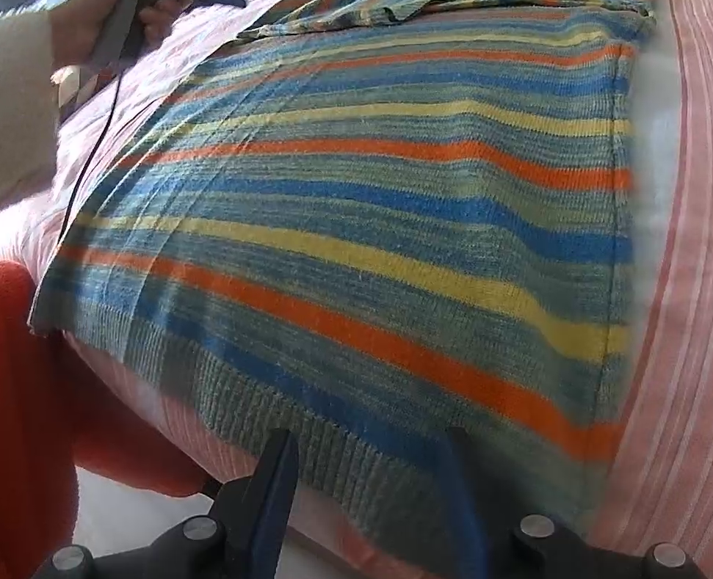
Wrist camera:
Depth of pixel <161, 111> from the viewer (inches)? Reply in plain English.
Its depth is about 13.8 inches.
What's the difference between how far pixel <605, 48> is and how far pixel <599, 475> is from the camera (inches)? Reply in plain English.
Close to 2.8 inches.
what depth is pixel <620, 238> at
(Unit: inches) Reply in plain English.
4.8 inches, roughly.
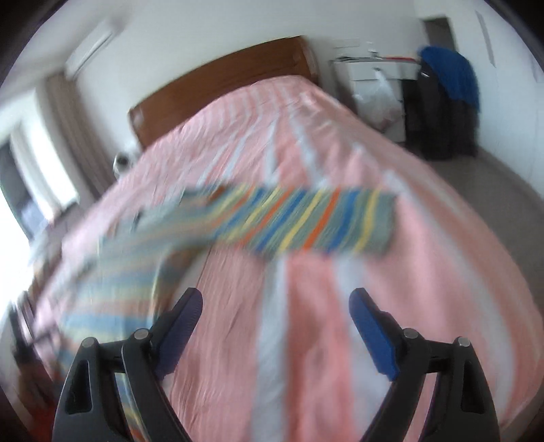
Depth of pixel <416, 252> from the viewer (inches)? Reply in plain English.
Its depth is about 6.5 inches.
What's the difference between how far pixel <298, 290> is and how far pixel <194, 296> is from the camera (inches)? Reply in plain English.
Close to 3.9 inches.
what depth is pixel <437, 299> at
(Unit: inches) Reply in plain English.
4.9 inches, roughly.
